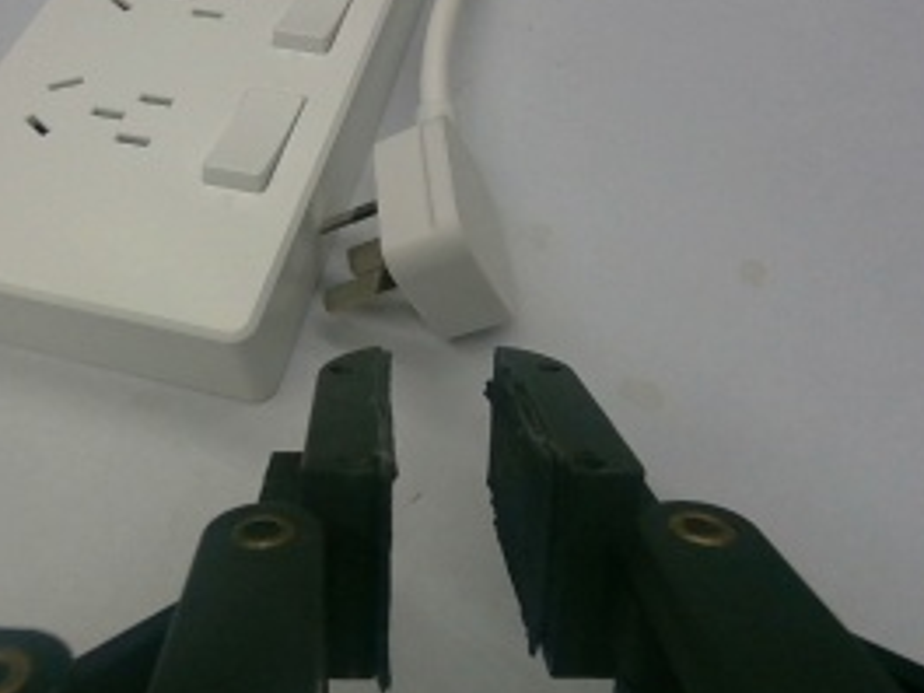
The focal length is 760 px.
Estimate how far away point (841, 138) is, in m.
0.192
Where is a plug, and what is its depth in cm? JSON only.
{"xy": [432, 257], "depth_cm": 13.9}
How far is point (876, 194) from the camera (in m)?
0.183
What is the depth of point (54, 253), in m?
0.152
